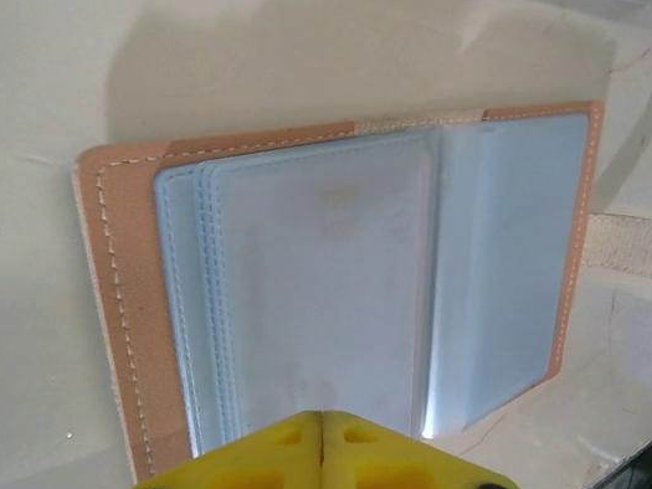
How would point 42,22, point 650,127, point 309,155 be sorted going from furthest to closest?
1. point 650,127
2. point 309,155
3. point 42,22

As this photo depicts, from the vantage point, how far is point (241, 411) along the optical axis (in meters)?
0.102

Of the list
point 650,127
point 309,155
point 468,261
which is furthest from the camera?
point 650,127

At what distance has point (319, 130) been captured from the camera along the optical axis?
0.342 ft

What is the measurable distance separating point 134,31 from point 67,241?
0.037m

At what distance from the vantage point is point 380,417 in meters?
0.128

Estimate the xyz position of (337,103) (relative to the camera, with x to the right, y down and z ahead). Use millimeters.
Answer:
(2, -31, 107)

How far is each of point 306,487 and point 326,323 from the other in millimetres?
46

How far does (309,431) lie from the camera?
8.0 cm

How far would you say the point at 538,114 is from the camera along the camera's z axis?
148 mm

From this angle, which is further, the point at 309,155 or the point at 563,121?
the point at 563,121

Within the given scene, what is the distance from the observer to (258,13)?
92 millimetres

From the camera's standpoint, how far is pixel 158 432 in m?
0.097

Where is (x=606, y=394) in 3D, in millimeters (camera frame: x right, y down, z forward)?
(143, 76, 249)

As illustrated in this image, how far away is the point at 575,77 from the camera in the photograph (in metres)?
0.157

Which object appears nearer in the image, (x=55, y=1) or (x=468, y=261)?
(x=55, y=1)

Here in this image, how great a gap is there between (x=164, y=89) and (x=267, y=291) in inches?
1.64

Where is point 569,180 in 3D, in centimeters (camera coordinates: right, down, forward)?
(7.7, -2.0, 15.5)

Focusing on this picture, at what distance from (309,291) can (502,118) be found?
0.077 metres

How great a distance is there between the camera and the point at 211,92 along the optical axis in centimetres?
9.1

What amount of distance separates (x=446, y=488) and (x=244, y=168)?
60 mm

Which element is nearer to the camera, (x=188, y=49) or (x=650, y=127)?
(x=188, y=49)

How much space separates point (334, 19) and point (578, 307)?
0.528 ft
